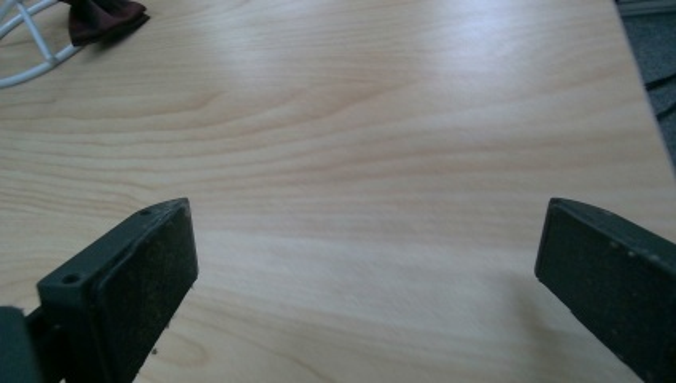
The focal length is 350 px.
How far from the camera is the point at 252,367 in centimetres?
11.6

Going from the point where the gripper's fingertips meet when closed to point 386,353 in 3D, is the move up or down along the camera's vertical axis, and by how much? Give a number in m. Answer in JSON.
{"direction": "down", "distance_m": 0.043}

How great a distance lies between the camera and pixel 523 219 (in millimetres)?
120

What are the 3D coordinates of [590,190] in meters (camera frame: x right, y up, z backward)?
(0.088, 0.001, -0.119)

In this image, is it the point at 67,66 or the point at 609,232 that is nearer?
the point at 609,232

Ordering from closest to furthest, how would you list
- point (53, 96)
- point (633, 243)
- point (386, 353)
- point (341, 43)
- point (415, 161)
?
point (633, 243)
point (386, 353)
point (415, 161)
point (341, 43)
point (53, 96)

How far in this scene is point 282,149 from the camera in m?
0.164

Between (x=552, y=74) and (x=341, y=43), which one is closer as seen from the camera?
(x=552, y=74)

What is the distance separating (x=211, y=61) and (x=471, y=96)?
0.159m

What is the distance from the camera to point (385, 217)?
0.436 feet

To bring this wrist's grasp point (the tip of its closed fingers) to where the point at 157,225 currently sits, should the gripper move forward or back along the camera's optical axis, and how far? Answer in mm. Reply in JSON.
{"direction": "back", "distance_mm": 37}

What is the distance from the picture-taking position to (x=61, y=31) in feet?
0.976

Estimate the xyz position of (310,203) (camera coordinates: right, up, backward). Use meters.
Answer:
(-0.011, -0.005, -0.145)

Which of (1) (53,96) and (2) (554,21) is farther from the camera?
(1) (53,96)

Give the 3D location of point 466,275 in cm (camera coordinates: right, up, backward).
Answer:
(4.3, -2.7, -11.5)

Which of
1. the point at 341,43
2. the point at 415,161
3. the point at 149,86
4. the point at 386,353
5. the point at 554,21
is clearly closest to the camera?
the point at 386,353

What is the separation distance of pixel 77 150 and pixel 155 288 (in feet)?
0.593

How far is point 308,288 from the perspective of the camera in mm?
126

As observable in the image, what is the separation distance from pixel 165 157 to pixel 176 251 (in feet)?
0.387

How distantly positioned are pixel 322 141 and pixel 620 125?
0.118 meters

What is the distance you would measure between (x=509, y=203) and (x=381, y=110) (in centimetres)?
7.0

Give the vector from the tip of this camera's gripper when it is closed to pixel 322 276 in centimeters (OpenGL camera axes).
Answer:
(-1.4, -2.3, -1.4)

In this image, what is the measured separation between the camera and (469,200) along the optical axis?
128mm

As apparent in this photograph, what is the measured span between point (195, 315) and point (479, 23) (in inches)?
7.48

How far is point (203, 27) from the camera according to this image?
24.4 cm

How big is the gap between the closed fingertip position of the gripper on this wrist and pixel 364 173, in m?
0.038

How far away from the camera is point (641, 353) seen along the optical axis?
0.064m
